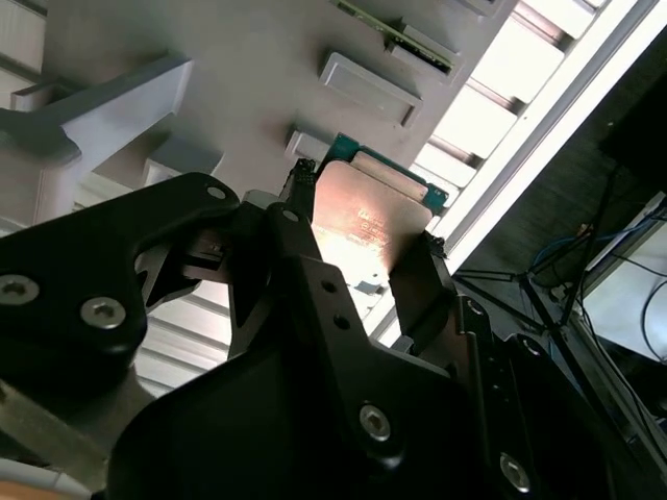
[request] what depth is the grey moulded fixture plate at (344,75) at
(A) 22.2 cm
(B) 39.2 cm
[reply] A
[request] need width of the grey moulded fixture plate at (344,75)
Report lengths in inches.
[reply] 0.7 in
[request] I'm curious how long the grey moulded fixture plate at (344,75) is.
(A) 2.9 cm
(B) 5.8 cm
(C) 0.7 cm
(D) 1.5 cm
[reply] B
